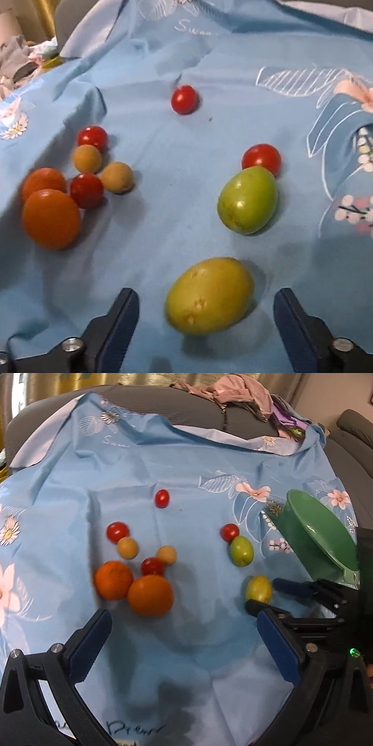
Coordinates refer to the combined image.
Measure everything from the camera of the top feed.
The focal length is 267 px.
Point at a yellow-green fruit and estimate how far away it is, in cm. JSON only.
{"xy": [210, 296], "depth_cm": 11.5}
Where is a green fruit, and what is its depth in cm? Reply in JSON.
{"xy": [247, 200], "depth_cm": 14.9}
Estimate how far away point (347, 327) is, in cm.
10.6
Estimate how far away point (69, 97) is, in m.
0.30
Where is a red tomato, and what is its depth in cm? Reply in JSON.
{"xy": [261, 158], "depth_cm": 17.6}
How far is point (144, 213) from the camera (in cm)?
19.0
